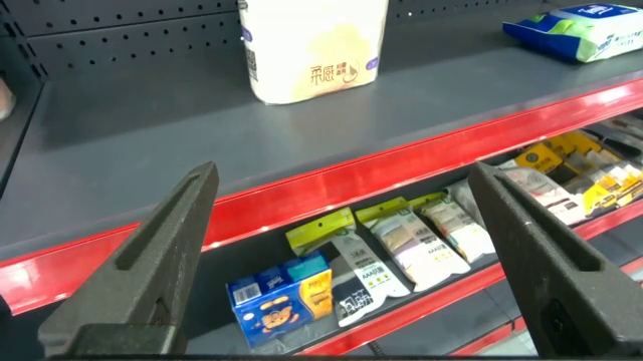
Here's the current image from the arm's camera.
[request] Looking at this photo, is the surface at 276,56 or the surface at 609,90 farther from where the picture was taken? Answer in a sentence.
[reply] That's the surface at 609,90.
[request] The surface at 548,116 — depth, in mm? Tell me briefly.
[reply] Around 375mm.
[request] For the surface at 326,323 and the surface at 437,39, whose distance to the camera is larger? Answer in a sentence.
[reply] The surface at 326,323 is farther.
